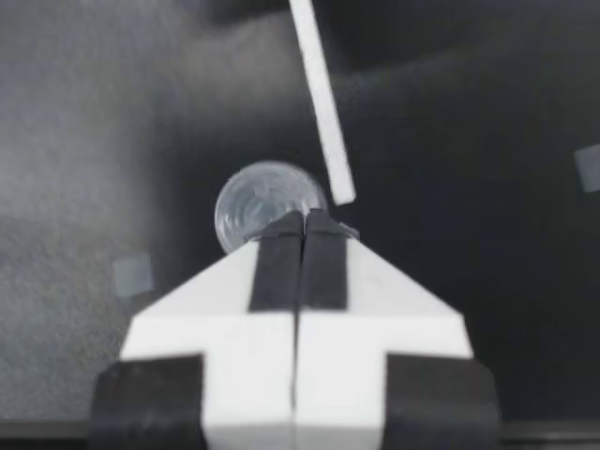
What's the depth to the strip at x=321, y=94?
The camera is 28.5 cm from the strip at x=321, y=94.
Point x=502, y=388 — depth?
I'd say 24.4 cm.
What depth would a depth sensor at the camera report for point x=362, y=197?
Its depth is about 27.2 cm.
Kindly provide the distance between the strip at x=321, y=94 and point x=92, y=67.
Around 12.6 cm, point to point.
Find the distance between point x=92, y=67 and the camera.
Roughly 31.7 cm from the viewpoint.
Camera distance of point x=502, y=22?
It's about 27.5 cm away.
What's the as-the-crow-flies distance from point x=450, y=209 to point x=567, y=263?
Just about 5.3 cm.
